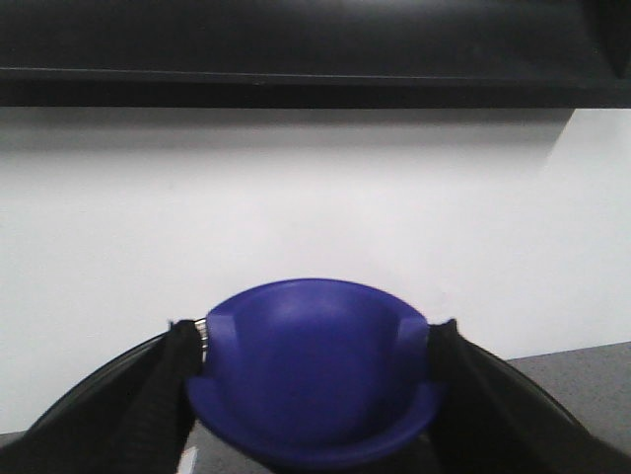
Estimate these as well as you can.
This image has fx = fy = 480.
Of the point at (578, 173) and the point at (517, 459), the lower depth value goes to the point at (517, 459).
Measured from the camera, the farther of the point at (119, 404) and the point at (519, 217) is the point at (519, 217).
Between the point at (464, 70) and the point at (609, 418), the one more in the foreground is the point at (464, 70).
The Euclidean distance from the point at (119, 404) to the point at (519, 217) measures 472 mm.
